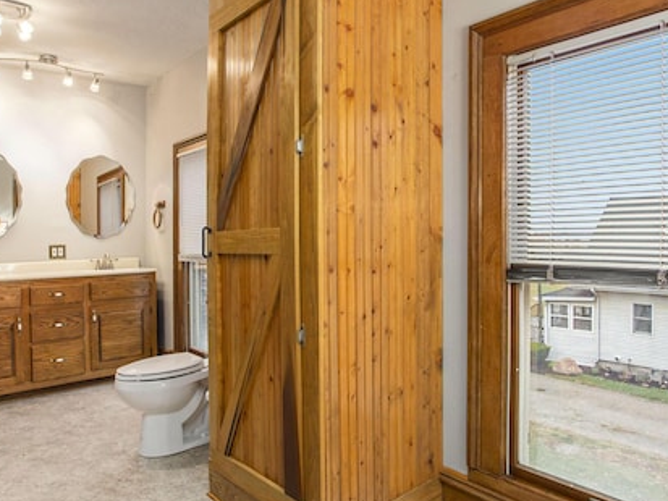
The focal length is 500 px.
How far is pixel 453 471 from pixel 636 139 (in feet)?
5.01

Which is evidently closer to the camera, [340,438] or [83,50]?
[340,438]

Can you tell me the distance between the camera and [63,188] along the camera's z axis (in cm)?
461

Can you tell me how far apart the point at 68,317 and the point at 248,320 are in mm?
2628

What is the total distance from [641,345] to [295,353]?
122 centimetres

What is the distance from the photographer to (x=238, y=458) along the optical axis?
227cm

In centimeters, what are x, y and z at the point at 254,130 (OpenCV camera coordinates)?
(-34, -52, 215)

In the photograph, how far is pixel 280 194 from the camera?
6.42ft

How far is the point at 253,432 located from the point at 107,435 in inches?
62.0

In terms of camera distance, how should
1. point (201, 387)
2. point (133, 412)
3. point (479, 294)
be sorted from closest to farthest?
point (479, 294)
point (201, 387)
point (133, 412)

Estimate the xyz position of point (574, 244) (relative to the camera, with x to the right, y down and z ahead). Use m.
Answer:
(0.89, -0.02, 1.83)

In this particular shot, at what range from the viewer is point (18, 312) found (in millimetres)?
3862

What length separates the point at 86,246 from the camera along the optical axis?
4.73 m

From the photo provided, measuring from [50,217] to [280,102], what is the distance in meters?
3.54

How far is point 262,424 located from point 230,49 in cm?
169

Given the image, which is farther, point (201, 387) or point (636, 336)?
point (201, 387)

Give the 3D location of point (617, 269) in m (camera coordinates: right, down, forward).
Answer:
(0.97, 0.06, 1.71)

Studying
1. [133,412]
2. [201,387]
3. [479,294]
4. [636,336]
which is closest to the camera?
[636,336]

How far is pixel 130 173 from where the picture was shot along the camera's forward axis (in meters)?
4.95

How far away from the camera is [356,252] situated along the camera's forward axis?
74.3 inches

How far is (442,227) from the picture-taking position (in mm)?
2230

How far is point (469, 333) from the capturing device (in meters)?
2.11

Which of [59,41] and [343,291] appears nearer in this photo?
[343,291]
